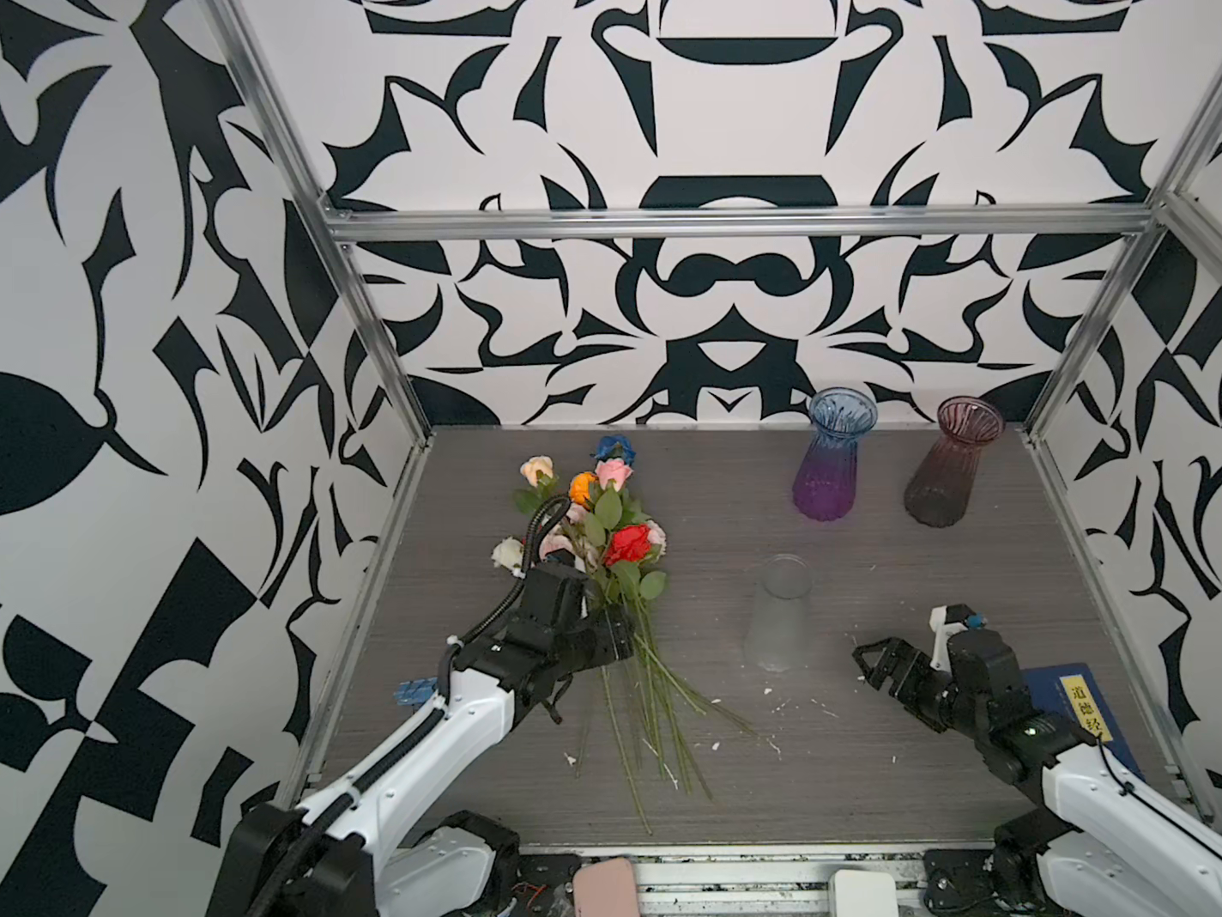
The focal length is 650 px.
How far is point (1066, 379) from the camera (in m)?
1.181
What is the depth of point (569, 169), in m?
0.913
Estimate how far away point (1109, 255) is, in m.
1.022
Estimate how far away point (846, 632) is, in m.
0.973
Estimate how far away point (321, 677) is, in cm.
96.9
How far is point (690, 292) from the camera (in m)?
1.073
